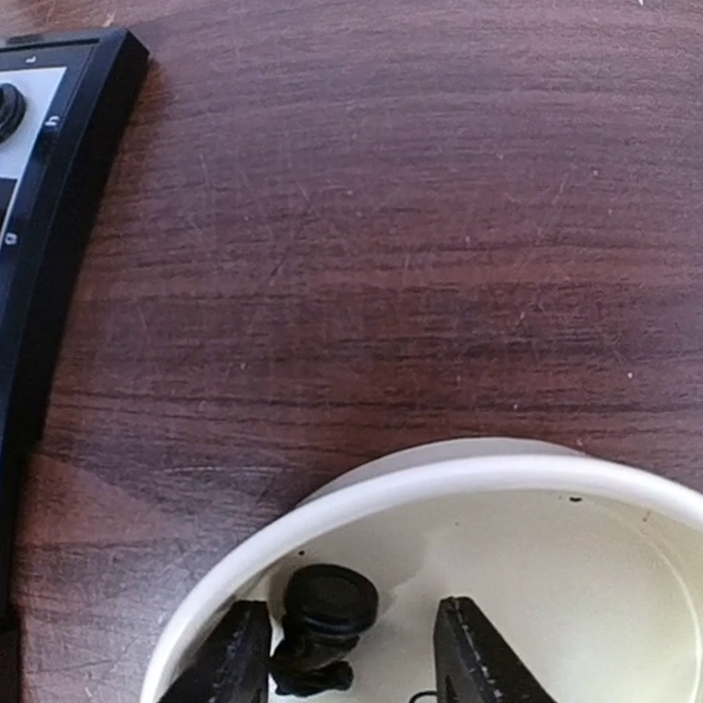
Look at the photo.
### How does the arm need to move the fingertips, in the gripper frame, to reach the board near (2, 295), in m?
0.085 m left, then 0.055 m up, then 0.041 m forward.

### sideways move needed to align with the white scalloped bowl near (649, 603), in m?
0.064 m right.

